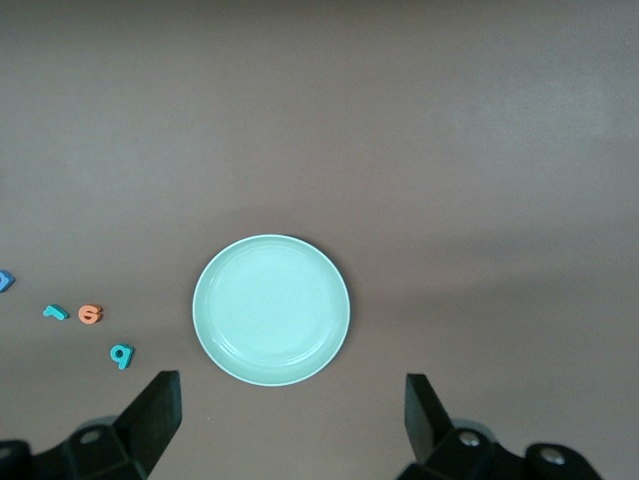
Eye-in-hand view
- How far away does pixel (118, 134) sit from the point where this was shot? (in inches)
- 18.9 inches from the camera.
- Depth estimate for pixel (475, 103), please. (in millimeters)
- Looks like 478 millimeters.
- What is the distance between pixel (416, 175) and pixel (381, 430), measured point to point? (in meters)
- 0.354 meters
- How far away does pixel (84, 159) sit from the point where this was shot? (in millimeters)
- 483 millimeters or so.
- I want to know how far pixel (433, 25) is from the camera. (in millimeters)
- That's 465 millimeters.
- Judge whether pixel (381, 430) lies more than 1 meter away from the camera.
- no
